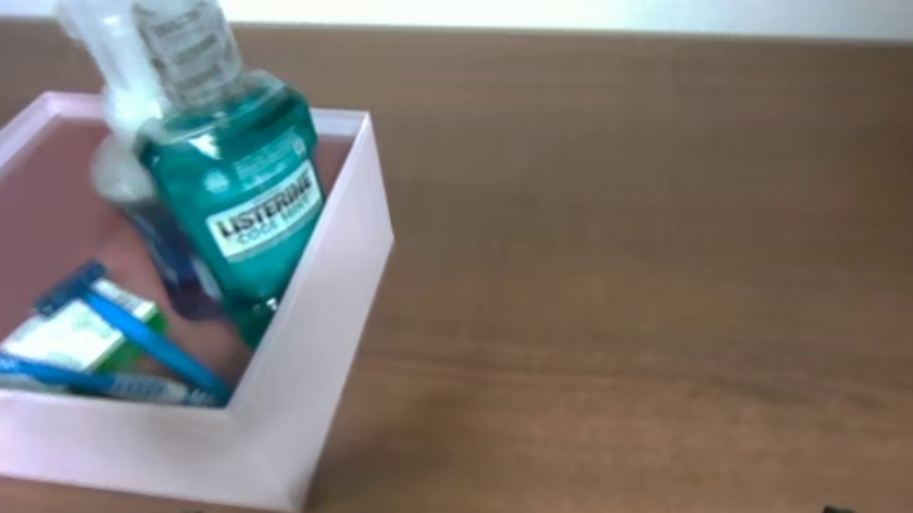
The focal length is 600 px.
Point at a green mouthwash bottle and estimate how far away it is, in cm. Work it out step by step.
Location: (226, 156)
Edges: (159, 193), (307, 109)
Size in pixels = sqrt((307 - 159)^2 + (193 - 109)^2) = 170 px
Actual size ≈ 7.4 cm
Depth = focal length * actual size / size in pixels = 600 * 7.4 / 170 = 26.1 cm
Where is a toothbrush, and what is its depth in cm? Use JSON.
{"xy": [2, 369], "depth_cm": 29.0}
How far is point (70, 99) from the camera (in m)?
0.337
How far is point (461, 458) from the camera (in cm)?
29.7
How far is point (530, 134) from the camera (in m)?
0.475
